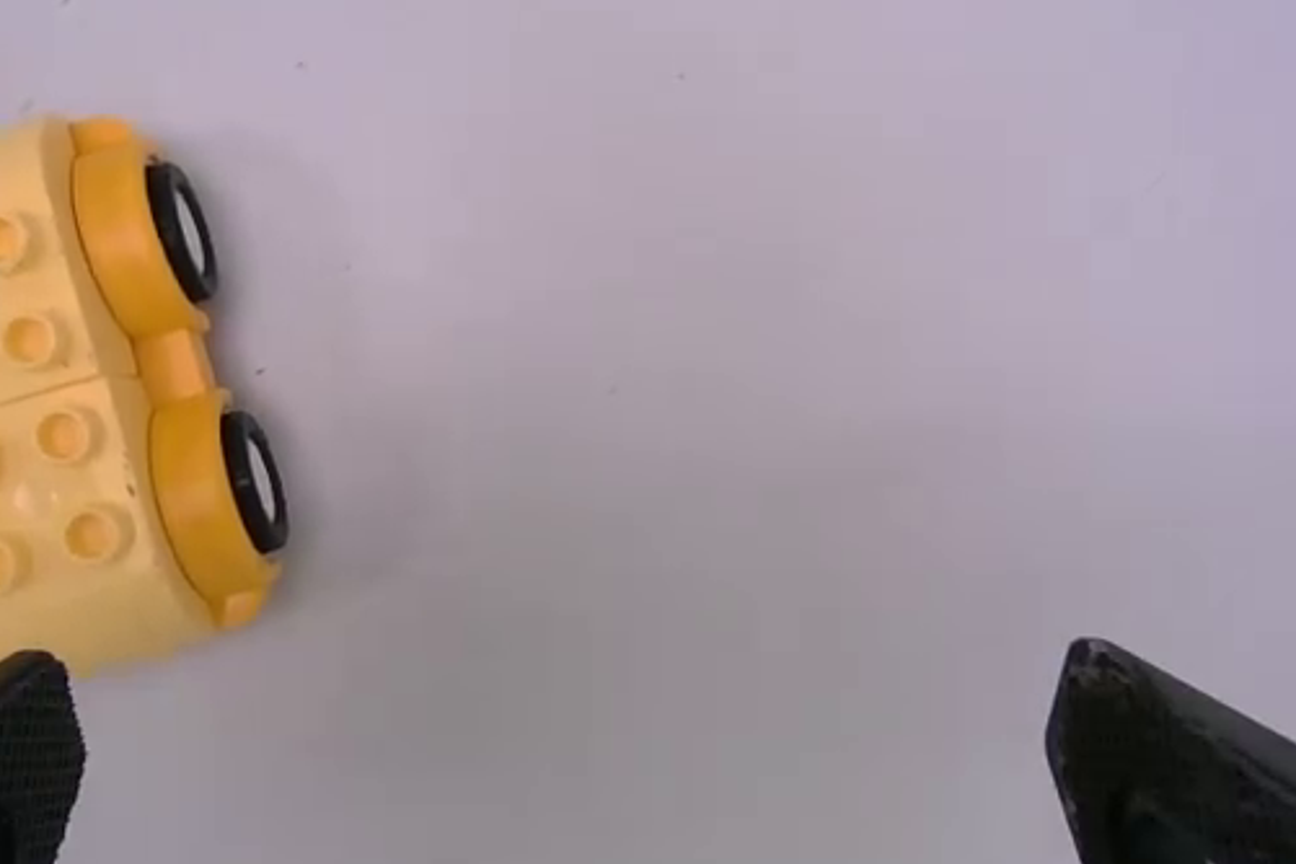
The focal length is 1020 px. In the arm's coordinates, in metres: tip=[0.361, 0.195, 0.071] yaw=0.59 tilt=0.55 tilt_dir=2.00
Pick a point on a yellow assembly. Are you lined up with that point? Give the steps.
Yellow assembly: pixel (14, 280)
Spot straight below the gripper: (511, 557)
Offset right in the picture ≈ -0.078 m
Offset up in the picture ≈ 0.050 m
Picture right, in the arm's axes = (cos(yaw), sin(yaw)) = (cos(0.59), sin(0.59)) = (0.831, 0.556)
Picture up, in the arm's axes = (-sin(yaw), cos(yaw)) = (-0.556, 0.831)
Move = offset right * picture right + offset up * picture up = -0.078 * (0.831, 0.556) + 0.050 * (-0.556, 0.831) = (-0.093, -0.002) m
Goal = tip + move = (0.361, 0.195) + (-0.093, -0.002) = (0.268, 0.193) m
Distance to move = sqrt((-0.093)^2 + (-0.002)^2) = 0.093 m
Lined up (within 0.02 m)? 0.093 >= 0.02, so no
